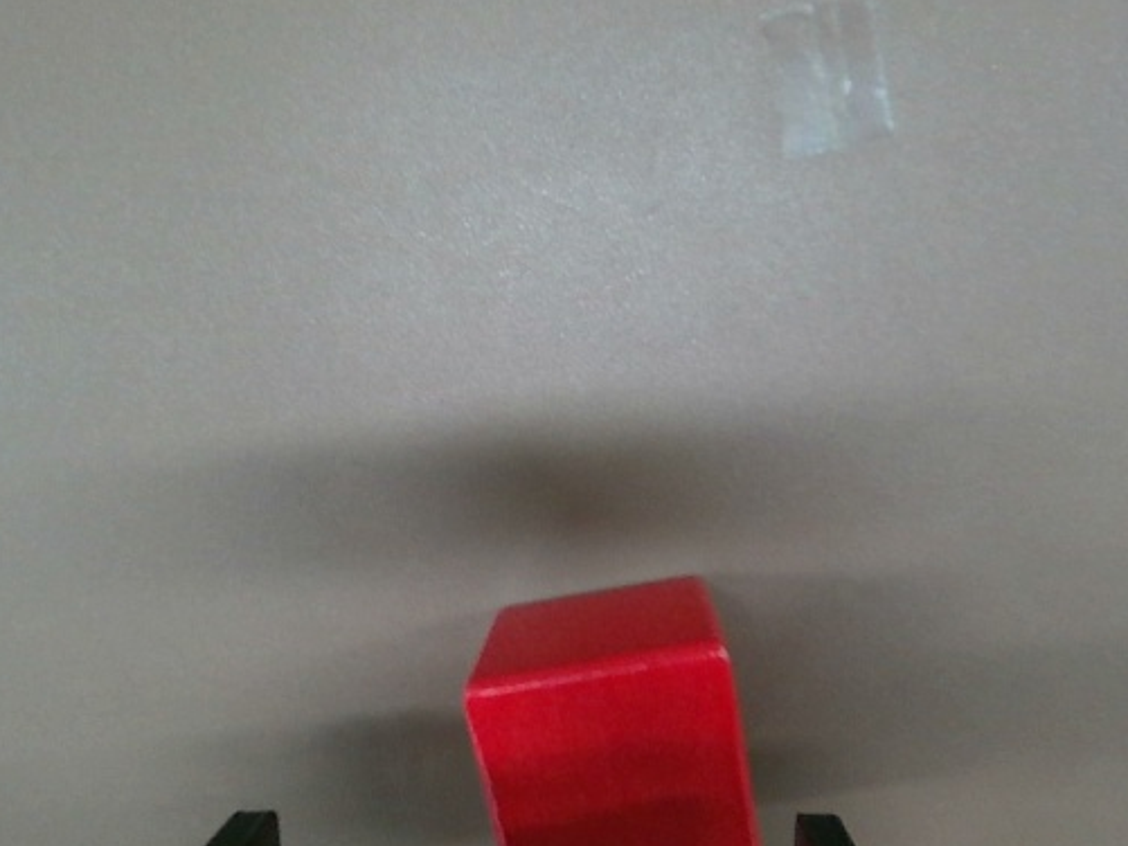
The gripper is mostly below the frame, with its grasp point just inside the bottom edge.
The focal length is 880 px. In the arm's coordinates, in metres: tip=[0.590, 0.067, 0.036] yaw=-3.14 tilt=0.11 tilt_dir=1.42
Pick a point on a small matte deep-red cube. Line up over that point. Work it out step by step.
Small matte deep-red cube: pixel (604, 725)
Where the gripper would land: (539, 834)
Error right in the picture ≈ 0.012 m
Error up in the picture ≈ 0.022 m
Picture right, in the arm's axes = (cos(yaw), sin(yaw)) = (cos(-3.14), sin(-3.14)) = (-1.000, -0.002)
Picture up, in the arm's axes = (-sin(yaw), cos(yaw)) = (0.002, -1.000)
Move = error right × picture right + error up × picture up = 0.012 × (-1.000, -0.002) + 0.022 × (0.002, -1.000) = (-0.012, -0.022) m
New position = tip + move = (0.590, 0.067) + (-0.012, -0.022) = (0.578, 0.045) m
Length of the move = √((-0.012)² + (-0.022)²) = 0.025 m
Lined up already (within 0.02 m)? 0.025 ≥ 0.02, so no
